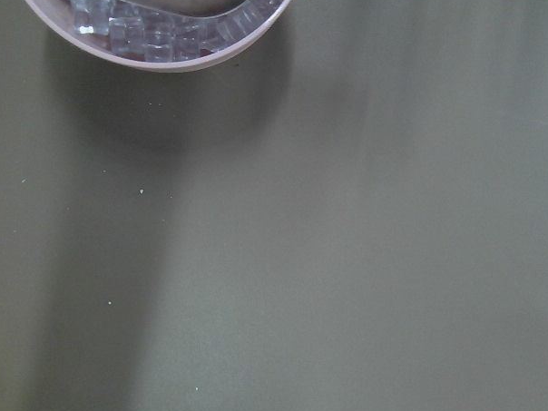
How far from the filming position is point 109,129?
350 millimetres

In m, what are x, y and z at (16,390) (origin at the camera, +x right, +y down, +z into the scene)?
(-0.219, 0.158, 0.353)

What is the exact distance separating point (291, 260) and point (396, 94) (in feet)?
0.55

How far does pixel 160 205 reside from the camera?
35.4cm

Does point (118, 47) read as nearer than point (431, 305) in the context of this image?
Yes

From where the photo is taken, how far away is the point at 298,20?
1.162ft

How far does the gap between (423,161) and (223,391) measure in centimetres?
26.3

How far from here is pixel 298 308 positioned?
36.3 cm

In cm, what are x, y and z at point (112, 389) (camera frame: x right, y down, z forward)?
(-13.8, 15.8, 35.8)

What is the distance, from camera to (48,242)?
0.35 m

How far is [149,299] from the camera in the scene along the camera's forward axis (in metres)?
0.36

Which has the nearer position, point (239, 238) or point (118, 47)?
point (118, 47)

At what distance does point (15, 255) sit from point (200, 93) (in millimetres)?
207

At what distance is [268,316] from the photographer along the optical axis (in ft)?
1.19

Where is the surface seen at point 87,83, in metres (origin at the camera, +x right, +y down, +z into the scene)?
(-0.155, -0.102, 0.347)

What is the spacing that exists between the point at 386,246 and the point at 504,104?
160 millimetres

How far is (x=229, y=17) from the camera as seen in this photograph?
0.915ft

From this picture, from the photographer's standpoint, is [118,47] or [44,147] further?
[44,147]

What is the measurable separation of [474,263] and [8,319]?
15.87 inches

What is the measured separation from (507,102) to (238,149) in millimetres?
237

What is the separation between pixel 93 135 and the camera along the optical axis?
349 mm
